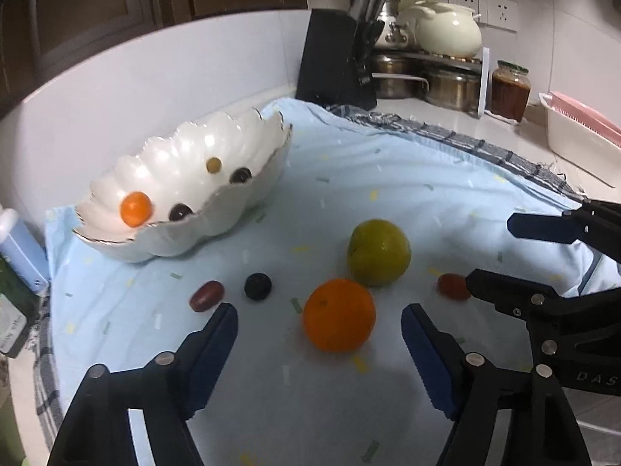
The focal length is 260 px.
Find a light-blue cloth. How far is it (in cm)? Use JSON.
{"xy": [292, 418], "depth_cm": 13.0}
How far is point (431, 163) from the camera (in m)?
0.31
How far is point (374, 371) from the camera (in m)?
0.15
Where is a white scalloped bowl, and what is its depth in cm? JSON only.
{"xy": [168, 169], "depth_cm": 34.7}
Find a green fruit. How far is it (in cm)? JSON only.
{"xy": [380, 254], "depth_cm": 17.1}
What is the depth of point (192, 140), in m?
0.36
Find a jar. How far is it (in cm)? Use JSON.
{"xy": [510, 88], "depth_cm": 40.8}
